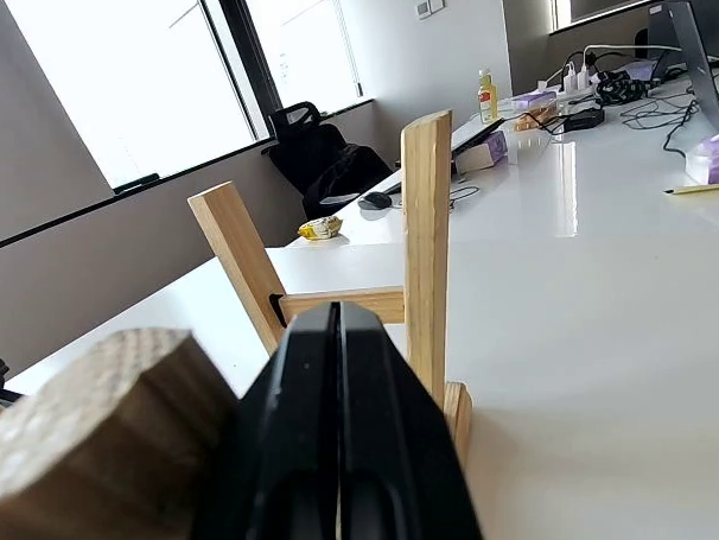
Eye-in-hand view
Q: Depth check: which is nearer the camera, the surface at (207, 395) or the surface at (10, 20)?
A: surface at (207, 395)
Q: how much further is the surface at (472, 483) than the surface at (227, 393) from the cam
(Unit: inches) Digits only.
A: 7.0
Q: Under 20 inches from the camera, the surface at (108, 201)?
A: No
